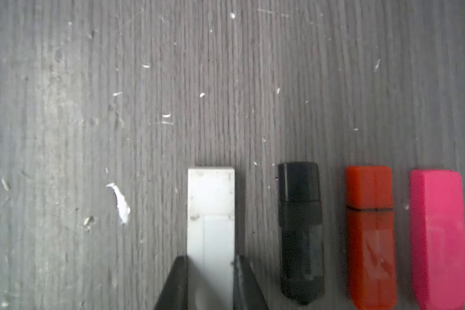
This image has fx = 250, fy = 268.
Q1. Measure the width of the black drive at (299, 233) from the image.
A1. 17 millimeters

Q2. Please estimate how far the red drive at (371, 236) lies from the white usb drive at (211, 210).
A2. 68 millimeters

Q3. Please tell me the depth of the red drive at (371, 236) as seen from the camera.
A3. 102 millimeters

